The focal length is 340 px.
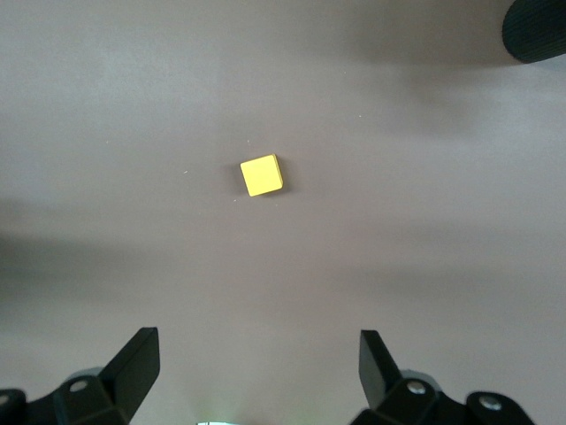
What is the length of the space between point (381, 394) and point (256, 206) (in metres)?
0.450

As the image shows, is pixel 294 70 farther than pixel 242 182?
No

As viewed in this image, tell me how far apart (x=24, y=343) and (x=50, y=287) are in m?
0.132

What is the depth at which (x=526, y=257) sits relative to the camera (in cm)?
55.8

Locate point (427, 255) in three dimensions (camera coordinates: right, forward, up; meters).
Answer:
(0.235, 0.562, -0.068)

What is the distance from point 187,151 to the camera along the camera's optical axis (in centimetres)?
53.6

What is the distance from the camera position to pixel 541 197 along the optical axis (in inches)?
21.06

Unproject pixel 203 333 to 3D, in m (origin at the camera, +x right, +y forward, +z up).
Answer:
(-0.145, 0.609, -0.213)

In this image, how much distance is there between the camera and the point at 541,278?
56.5 centimetres

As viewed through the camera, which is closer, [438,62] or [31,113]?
[438,62]

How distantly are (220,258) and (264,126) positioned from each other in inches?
9.03

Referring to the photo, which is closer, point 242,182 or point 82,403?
point 82,403

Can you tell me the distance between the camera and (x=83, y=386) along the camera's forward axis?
0.106 meters

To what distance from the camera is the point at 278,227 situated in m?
0.560

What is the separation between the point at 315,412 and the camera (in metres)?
0.640

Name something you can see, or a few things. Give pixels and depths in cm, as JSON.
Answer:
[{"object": "bench", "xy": [424, 248], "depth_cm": 56.0}]

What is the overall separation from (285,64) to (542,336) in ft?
2.060

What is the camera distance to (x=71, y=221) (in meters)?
0.569
